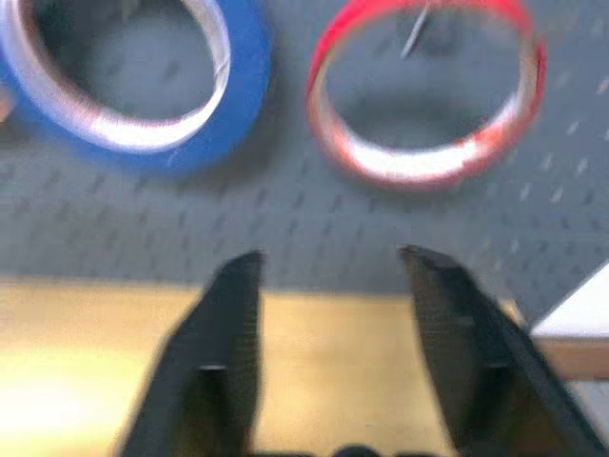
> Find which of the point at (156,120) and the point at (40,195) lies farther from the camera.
The point at (40,195).
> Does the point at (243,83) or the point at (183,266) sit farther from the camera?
The point at (183,266).
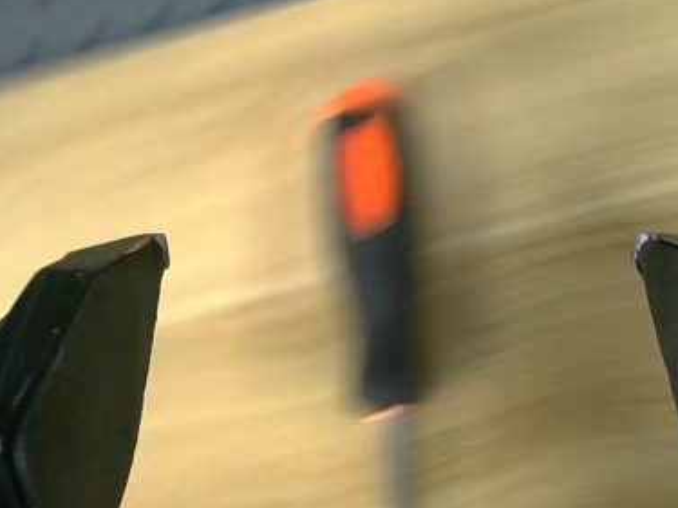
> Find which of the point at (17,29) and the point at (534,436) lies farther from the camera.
The point at (17,29).
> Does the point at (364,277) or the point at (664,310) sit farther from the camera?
The point at (364,277).
